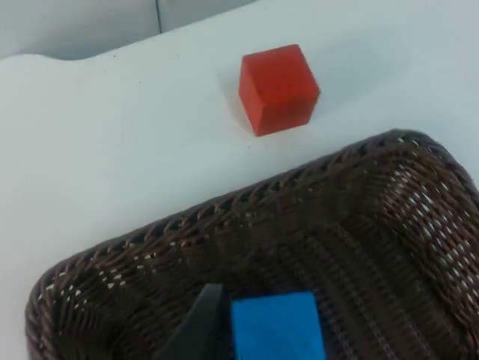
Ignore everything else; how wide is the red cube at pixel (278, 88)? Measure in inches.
2.7 inches
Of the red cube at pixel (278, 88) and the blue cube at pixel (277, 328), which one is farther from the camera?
The red cube, it's more distant.
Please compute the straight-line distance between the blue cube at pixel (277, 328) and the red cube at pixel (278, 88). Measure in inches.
roughly 7.1 inches
